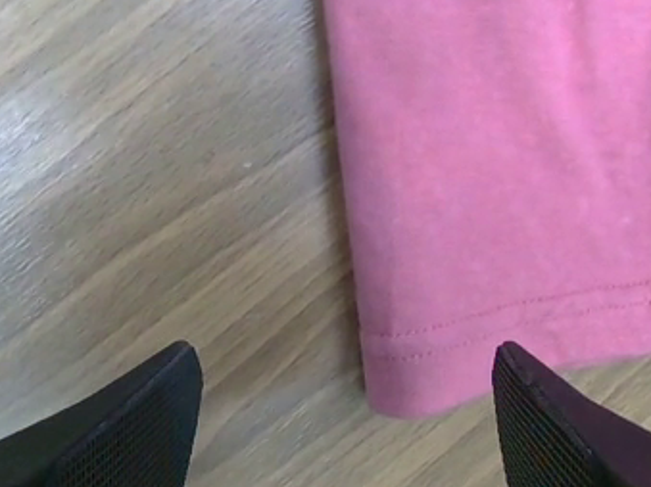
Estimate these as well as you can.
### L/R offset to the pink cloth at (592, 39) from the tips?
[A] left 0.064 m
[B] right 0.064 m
[B] right 0.064 m

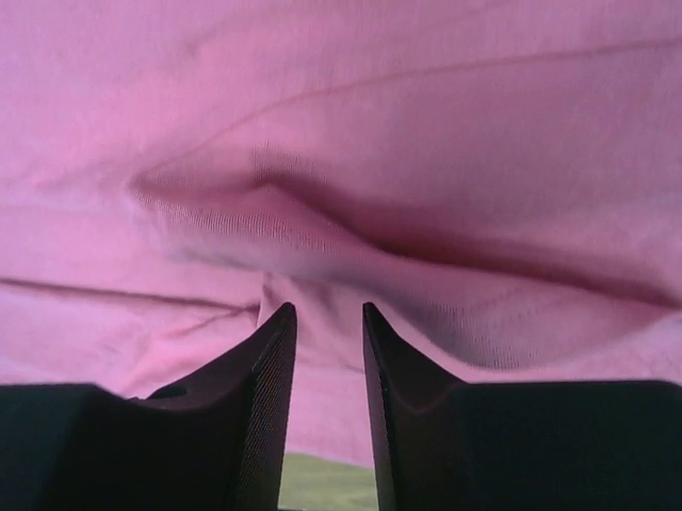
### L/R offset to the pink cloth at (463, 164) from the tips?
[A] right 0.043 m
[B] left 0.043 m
[A] right 0.043 m

